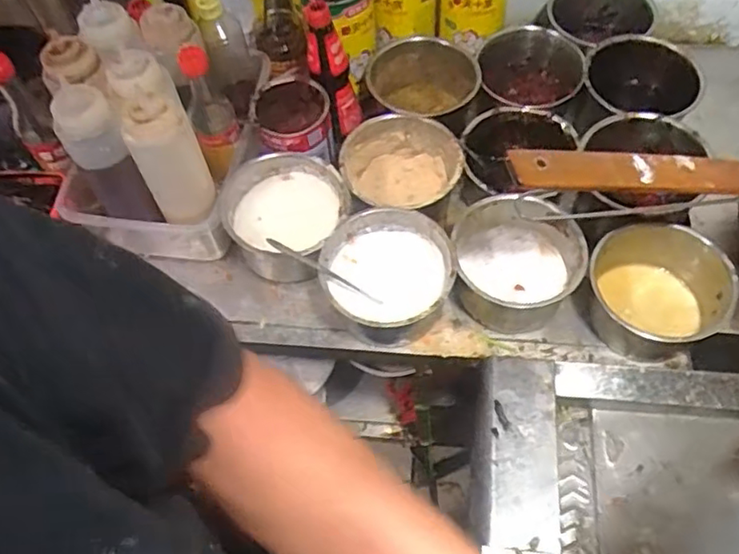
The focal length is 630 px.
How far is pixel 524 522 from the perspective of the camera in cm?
66.2

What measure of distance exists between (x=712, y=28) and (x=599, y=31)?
202 mm

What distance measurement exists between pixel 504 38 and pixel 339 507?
0.775 m

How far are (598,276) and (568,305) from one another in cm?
5.9

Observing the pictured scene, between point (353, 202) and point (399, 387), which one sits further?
point (399, 387)

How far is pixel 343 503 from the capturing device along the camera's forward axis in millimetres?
366

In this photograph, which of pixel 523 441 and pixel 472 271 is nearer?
pixel 523 441

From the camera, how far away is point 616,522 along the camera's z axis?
680 millimetres

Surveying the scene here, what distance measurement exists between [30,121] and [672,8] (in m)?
0.963

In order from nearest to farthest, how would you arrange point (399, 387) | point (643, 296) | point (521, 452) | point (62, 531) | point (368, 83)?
1. point (62, 531)
2. point (521, 452)
3. point (643, 296)
4. point (368, 83)
5. point (399, 387)

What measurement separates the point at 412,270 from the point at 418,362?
0.374 feet

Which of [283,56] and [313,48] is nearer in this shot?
[313,48]

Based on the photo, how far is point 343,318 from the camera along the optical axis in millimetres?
783

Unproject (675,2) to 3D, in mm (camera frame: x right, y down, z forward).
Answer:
(487, -436, 995)

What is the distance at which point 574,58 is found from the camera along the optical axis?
3.025 feet

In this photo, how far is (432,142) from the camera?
87.4cm

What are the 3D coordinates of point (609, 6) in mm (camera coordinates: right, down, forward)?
(371, -418, 969)

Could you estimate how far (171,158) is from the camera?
0.696m

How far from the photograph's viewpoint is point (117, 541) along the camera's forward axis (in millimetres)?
277

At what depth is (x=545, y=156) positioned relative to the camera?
549 mm

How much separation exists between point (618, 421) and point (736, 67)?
66.1 cm

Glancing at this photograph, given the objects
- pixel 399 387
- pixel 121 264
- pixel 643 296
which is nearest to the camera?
pixel 121 264

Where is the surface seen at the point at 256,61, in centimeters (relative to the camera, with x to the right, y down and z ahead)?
(-16.1, -30.8, 90.6)
